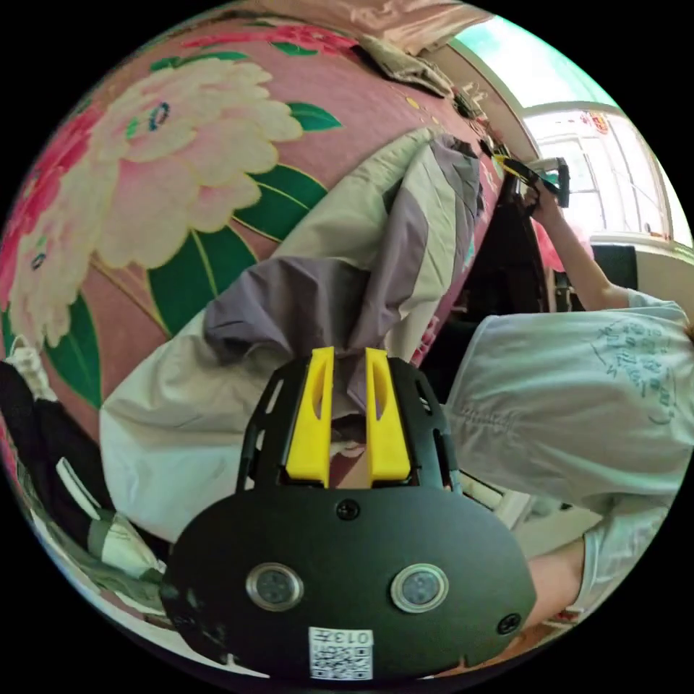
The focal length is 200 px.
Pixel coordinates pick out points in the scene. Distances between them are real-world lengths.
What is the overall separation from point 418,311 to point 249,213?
292 millimetres

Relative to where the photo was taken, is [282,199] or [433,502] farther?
[282,199]

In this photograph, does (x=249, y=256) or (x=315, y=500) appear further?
(x=249, y=256)

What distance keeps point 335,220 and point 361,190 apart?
0.074 meters

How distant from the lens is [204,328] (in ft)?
0.562

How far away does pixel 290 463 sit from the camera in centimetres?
6.2

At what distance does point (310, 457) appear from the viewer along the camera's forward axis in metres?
0.065

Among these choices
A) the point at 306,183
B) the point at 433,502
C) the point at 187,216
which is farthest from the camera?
the point at 306,183

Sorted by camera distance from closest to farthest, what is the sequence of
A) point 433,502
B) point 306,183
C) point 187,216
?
point 433,502 < point 187,216 < point 306,183

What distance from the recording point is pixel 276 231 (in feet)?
0.764

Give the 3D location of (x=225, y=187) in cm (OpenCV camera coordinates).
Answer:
(-16.6, -22.1, 18.8)

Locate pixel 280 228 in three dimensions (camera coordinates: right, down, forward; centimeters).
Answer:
(-9.3, -16.6, 23.4)

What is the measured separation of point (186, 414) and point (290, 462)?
199 millimetres

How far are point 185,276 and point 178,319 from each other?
52mm

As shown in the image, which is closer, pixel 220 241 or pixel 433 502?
pixel 433 502

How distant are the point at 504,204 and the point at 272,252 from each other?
1.006 m

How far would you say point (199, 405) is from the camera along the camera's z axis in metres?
0.180

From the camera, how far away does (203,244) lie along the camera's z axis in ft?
0.631

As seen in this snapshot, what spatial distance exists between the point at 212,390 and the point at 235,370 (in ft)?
0.113

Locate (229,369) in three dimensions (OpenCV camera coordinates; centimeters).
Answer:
(-12.9, 1.8, 19.7)

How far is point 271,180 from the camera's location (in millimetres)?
214

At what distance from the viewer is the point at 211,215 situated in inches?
7.43

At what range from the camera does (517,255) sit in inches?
30.49
